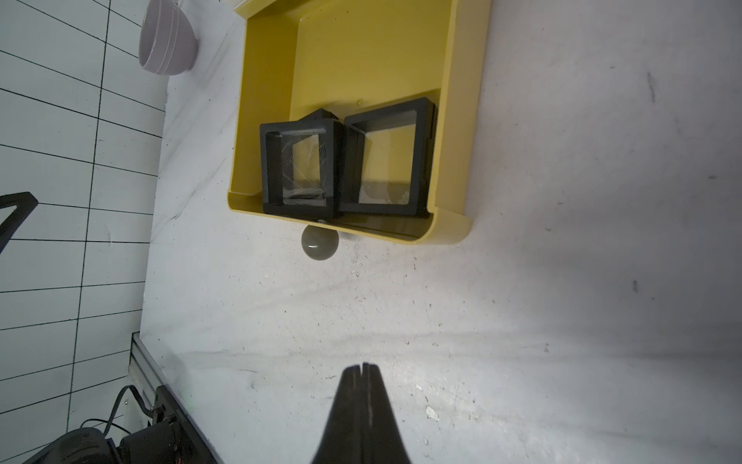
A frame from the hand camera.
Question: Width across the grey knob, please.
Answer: 1.1 inches

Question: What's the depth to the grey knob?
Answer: 7.5 inches

